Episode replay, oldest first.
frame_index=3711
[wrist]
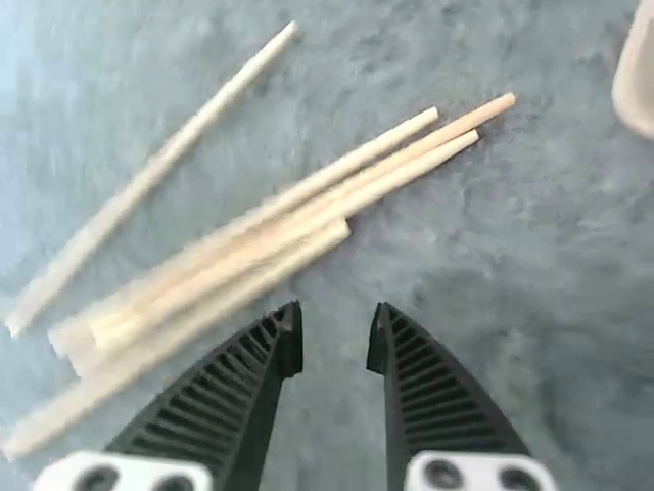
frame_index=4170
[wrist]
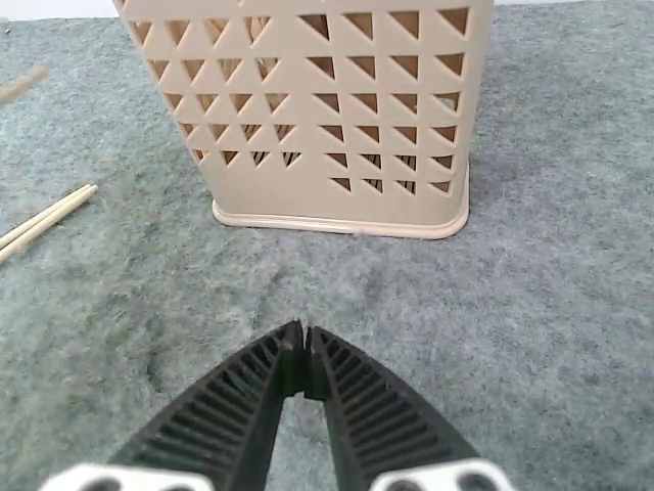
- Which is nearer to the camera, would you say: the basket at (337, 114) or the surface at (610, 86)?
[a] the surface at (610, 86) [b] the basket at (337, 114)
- b
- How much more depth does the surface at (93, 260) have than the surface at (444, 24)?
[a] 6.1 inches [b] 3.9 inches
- b
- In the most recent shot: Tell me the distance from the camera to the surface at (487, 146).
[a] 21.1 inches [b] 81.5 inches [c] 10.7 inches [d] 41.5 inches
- c
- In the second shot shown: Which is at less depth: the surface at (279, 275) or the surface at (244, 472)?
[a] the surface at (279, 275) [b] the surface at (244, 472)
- b
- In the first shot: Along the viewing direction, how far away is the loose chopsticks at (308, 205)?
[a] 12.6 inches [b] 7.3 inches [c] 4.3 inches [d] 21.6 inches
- b
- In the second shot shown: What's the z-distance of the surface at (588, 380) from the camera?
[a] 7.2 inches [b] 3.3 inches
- a
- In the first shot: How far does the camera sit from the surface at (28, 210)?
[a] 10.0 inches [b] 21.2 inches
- a
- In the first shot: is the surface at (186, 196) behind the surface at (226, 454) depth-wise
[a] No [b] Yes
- b
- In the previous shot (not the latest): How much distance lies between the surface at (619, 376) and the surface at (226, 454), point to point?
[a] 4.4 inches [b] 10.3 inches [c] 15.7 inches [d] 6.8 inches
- a
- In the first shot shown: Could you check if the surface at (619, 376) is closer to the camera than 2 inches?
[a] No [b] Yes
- a
